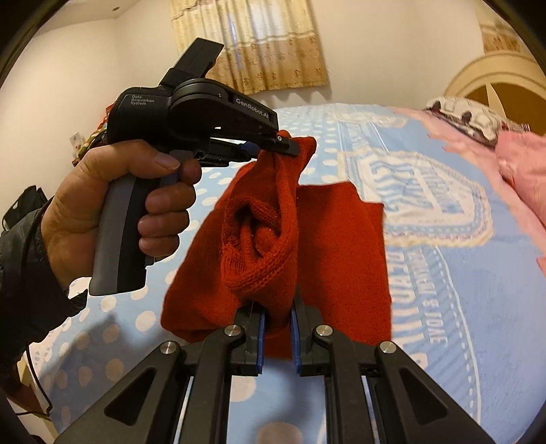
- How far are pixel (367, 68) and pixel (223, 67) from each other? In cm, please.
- Roughly 136.4 cm.
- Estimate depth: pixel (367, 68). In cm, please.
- Estimated at 132.3 cm.
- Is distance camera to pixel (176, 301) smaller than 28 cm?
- Yep
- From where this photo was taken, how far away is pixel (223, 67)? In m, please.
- 1.513 m.
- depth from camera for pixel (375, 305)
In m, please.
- I'd estimate 0.153 m.
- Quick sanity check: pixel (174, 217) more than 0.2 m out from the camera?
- Nope
